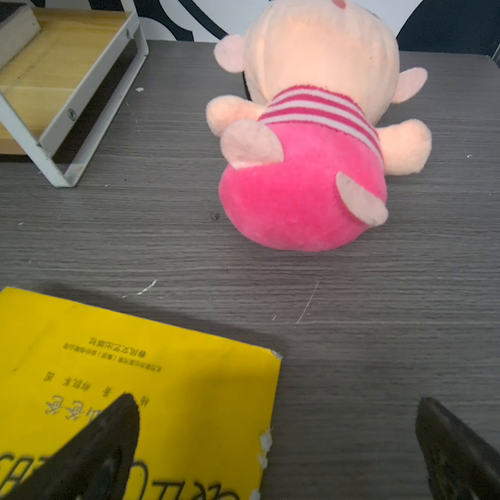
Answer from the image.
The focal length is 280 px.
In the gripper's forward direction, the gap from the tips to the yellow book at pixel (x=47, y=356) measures 34 mm.
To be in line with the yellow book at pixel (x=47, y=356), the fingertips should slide 104 mm to the left.
